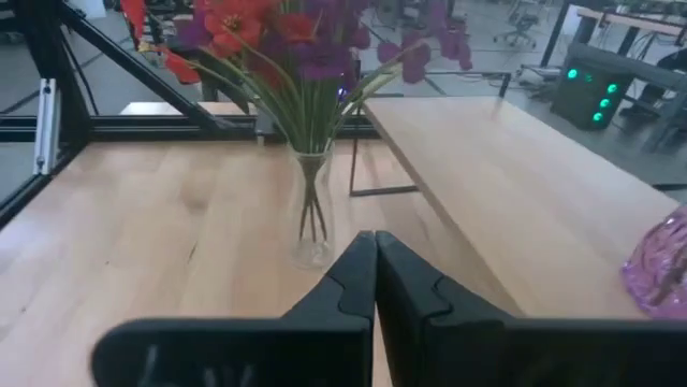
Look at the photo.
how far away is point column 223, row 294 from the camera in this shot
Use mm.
~354 mm
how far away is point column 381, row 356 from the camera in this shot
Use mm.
~309 mm
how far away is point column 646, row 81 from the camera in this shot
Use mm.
~2738 mm
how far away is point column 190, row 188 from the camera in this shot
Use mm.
~504 mm
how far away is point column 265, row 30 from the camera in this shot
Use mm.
~227 mm
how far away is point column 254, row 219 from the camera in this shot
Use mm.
~454 mm
